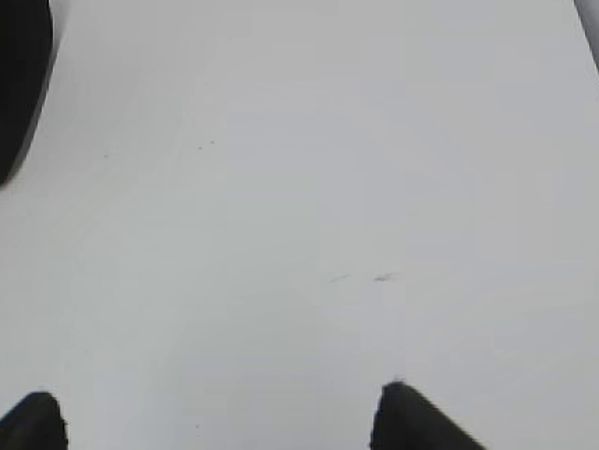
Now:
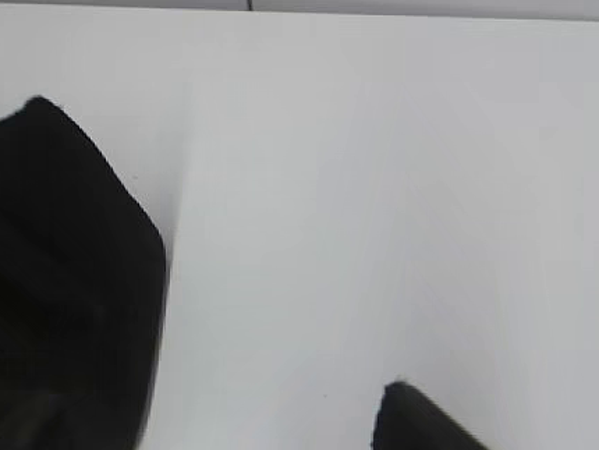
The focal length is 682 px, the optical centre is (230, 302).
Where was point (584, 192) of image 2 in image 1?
[419, 34]
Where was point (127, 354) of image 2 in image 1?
[13, 77]
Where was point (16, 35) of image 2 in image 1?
out of view
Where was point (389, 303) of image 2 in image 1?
[260, 91]
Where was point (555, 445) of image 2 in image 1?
[400, 189]
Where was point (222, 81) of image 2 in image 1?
out of view
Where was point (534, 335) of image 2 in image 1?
[382, 118]
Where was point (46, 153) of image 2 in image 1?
out of view
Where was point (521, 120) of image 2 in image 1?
out of view
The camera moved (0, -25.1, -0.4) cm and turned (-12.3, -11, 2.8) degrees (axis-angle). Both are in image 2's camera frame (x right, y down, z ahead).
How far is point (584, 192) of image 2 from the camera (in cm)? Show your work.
Same point in image 1: (419, 34)
Lens distortion: small
Without the rotation = (419, 34) rotated by (12.3, 11, -2.8) degrees = (585, -201)
Disparity in y = -201 - 192 = -393 px
Pixels from centre = -201 - 302 = -503 px
Depth = (focal length × move down - pixels from centre × move ahead) / disparity = (682 × (-25.1) - (-503) × (-0.4)) / (-393) = (-17118.2 - 201.2) / (-393) = -17319.4 / (-393) = 44.1 cm
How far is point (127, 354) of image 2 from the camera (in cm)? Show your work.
Same point in image 1: (13, 77)
Lens distortion: small
Without the rotation = (13, 77) rotated by (12.3, 11, -2.8) degrees = (122, -77)
Disparity in y = -77 - 354 = -431 px
Pixels from centre = -77 - 302 = -379 px
Depth = (focal length × move down - pixels from centre × move ahead) / disparity = (682 × (-25.1) - (-379) × (-0.4)) / (-431) = (-17118.2 - 151.6) / (-431) = -17269.8 / (-431) = 40.1 cm
